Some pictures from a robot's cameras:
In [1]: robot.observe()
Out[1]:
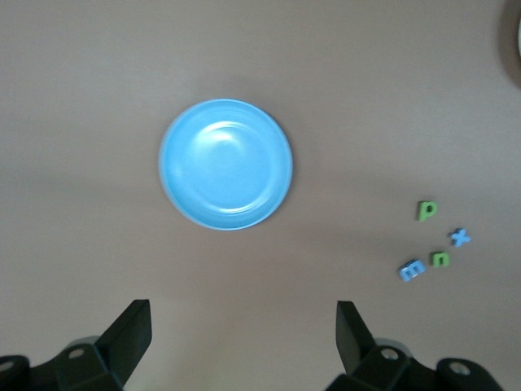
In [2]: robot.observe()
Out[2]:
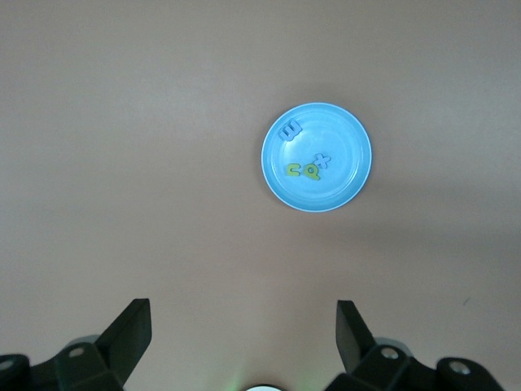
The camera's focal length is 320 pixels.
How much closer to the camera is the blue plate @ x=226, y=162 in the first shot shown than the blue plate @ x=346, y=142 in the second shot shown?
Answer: 8.9 cm
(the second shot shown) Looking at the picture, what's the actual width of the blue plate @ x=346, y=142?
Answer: about 20.0 cm
